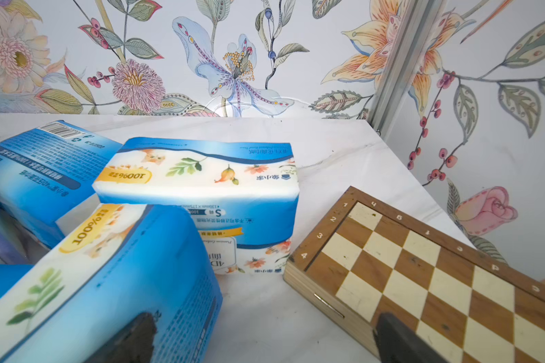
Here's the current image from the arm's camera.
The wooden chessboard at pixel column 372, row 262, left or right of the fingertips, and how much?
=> right by 3.5 inches
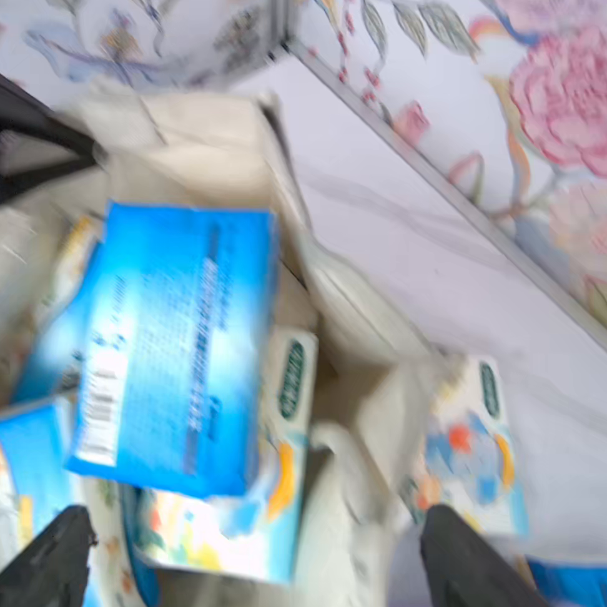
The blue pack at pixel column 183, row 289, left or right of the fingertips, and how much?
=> left by 1.5 inches
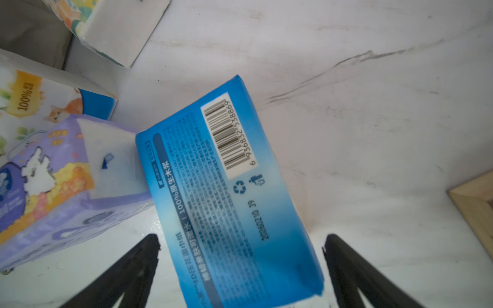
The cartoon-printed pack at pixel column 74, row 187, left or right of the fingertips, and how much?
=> left by 3.7 inches
